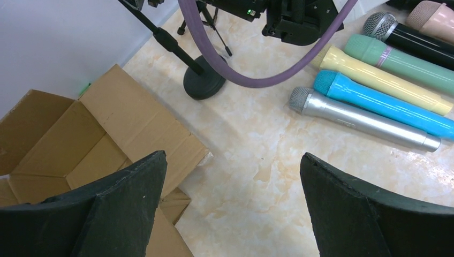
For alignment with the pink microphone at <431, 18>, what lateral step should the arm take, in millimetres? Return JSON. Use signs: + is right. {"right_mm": 328}
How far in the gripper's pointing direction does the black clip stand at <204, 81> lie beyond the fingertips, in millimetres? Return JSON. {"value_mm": 313}
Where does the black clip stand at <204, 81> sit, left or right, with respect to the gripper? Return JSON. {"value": "left"}
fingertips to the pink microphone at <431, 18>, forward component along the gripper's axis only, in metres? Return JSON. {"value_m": 0.299}
